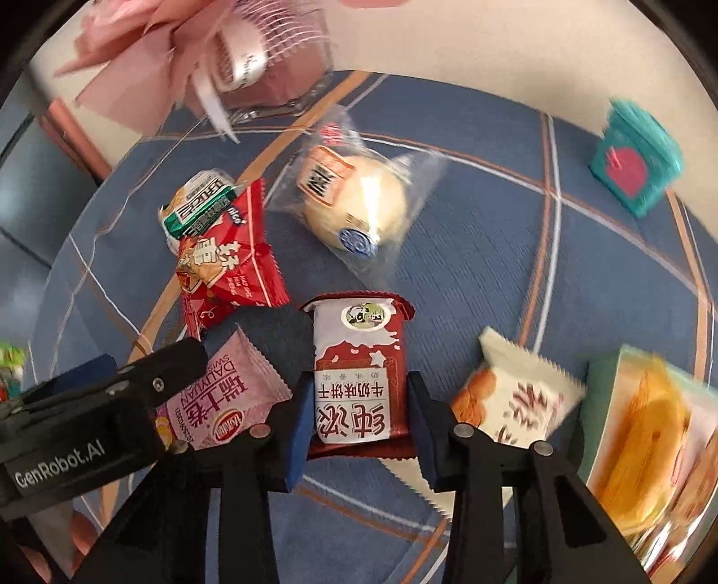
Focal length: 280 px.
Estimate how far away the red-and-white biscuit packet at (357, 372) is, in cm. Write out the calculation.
Actual size: about 3.8 cm
Opposite edges: (314, 374), (405, 370)
Apparent size = sqrt((405 - 314)^2 + (374 - 370)^2) = 91 px
Distance = focal length * actual size / apparent size = 280 * 3.8 / 91 = 11.7 cm
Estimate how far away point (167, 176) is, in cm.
23.6
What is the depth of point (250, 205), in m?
0.131
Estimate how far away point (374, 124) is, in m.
0.205
